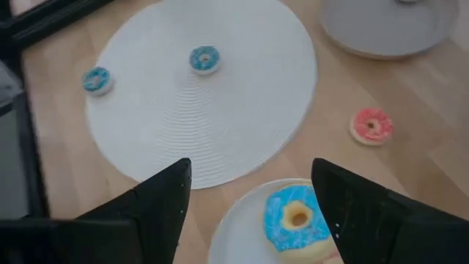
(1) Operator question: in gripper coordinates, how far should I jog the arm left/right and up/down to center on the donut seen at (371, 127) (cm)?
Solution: Right: 15.6 cm, down: 4.0 cm.
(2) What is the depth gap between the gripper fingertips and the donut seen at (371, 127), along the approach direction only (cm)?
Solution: ~17.5 cm.
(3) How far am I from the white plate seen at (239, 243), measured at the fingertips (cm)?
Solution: ~19.9 cm.
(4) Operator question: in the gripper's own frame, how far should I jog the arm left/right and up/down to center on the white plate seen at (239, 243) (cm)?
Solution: Left: 0.4 cm, down: 16.1 cm.
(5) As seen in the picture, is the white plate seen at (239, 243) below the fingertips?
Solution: Yes.
